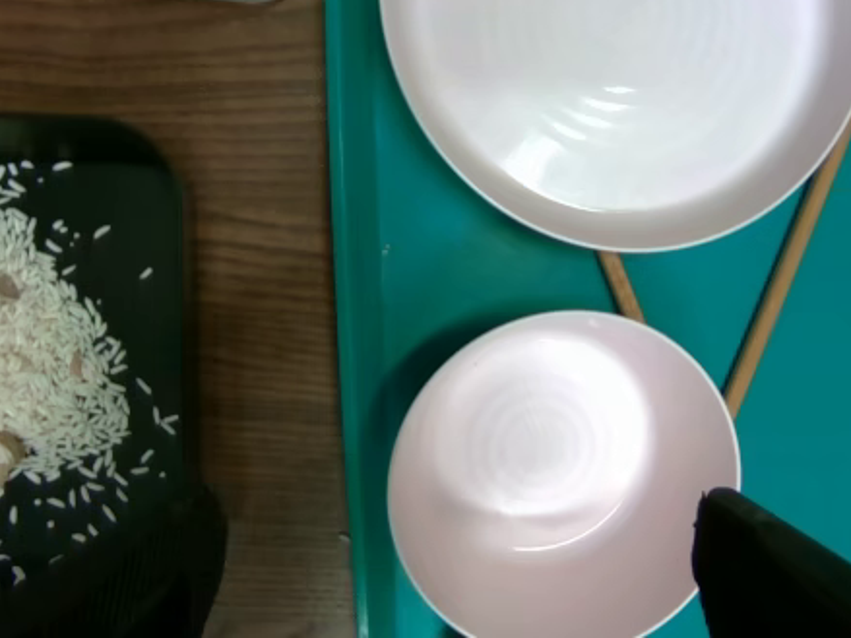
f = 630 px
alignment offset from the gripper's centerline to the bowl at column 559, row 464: 1.5 inches to the right; 3.9 inches down
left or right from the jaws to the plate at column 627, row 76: right
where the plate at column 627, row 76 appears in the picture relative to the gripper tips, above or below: above
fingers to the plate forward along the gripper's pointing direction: 7.3 inches
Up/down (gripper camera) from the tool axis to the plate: up
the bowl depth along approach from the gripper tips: 4.9 inches
